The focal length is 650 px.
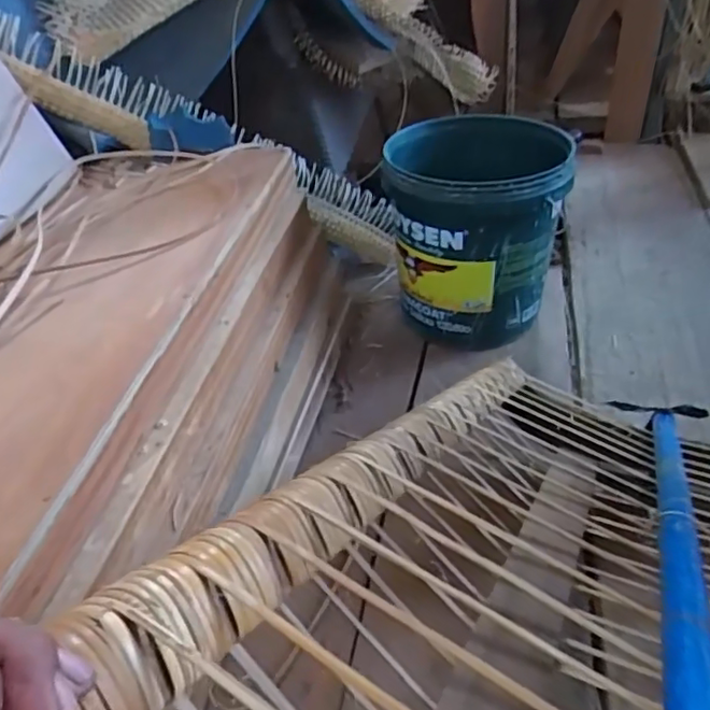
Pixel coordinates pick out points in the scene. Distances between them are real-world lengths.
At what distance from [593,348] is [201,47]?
0.885 m

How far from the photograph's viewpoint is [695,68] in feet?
6.589

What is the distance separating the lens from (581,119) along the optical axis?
2174 millimetres

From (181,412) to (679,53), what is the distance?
1968 millimetres

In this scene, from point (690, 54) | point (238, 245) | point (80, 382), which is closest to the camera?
point (80, 382)

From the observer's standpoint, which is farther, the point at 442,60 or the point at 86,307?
the point at 442,60

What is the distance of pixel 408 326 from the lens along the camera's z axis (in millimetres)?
1228

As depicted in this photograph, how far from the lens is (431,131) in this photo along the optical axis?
120.8 cm

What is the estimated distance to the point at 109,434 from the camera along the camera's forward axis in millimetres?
596

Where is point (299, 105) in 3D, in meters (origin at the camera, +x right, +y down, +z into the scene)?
(-0.116, -0.523, 1.365)

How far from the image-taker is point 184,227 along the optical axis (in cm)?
88.4

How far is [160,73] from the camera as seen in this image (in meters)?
1.132

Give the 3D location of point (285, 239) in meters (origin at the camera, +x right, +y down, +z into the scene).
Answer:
(-0.113, -0.188, 1.056)

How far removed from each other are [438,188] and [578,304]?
45.9cm

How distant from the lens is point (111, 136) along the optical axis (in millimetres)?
1103

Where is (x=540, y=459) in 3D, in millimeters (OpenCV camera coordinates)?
(220, 124, 771)

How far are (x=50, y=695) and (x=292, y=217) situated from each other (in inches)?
38.45

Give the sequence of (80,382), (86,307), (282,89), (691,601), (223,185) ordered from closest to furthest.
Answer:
(691,601) < (80,382) < (86,307) < (223,185) < (282,89)

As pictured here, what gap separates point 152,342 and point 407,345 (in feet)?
2.008

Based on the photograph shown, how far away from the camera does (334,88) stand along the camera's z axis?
4.533 feet

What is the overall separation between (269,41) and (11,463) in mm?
955

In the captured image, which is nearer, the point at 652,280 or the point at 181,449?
the point at 181,449

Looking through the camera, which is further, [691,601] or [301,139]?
[301,139]
